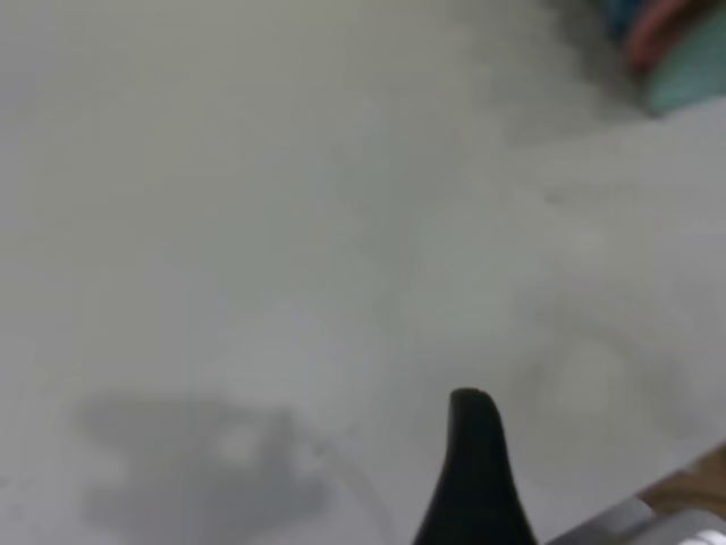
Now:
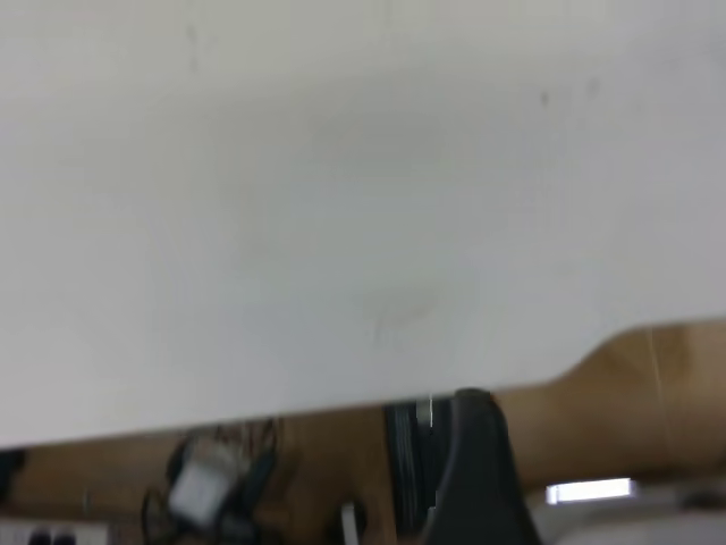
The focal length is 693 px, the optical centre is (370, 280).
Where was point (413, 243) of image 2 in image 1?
out of view
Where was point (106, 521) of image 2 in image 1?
out of view
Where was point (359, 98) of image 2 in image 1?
[159, 501]
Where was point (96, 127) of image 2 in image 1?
out of view
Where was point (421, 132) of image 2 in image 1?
[220, 513]
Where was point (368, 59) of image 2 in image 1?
[159, 465]
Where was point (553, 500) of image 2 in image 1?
out of view
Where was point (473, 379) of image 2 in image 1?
out of view
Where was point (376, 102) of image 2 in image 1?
[175, 500]
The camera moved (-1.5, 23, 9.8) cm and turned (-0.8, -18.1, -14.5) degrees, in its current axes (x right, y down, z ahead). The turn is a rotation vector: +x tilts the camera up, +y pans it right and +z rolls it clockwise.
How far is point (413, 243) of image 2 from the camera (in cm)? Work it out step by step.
Same point in image 1: out of view, so can't triangulate
Estimated depth ≈ 39.8 cm
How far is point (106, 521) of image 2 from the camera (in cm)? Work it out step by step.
Same point in image 1: out of view, so can't triangulate
Estimated depth ≈ 129.9 cm
